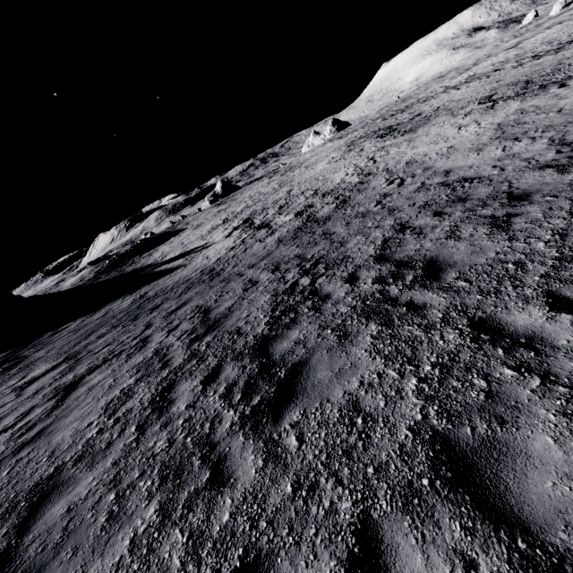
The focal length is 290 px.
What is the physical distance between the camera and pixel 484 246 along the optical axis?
619 centimetres

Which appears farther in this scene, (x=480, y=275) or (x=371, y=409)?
(x=480, y=275)

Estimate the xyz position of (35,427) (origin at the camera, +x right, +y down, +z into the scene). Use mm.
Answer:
(-5787, 3249, 6602)

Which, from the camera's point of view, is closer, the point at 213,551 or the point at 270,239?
the point at 213,551

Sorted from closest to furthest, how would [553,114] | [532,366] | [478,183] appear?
[532,366]
[478,183]
[553,114]

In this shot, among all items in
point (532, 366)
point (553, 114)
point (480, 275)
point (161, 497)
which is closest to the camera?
point (532, 366)

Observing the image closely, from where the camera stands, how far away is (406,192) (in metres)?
12.9

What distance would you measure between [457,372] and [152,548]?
13.1ft

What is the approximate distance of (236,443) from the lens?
3.93 meters

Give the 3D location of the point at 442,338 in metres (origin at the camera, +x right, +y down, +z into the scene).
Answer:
(2.33, 0.78, 4.27)

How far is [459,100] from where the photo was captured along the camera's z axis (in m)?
29.9

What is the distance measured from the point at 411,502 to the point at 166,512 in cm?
276

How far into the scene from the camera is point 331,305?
658 cm

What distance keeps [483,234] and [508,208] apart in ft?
5.20

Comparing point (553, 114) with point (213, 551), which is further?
point (553, 114)

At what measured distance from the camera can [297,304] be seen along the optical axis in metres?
7.33

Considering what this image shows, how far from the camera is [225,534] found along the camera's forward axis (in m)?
2.90

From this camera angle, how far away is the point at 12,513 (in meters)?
4.32

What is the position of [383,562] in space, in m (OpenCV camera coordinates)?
(0.77, 2.18, 2.26)

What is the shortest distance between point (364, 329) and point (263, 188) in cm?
5051

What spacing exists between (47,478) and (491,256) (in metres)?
9.00

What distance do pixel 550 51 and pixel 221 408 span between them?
45.5m

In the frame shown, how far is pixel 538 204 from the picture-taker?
6949 mm
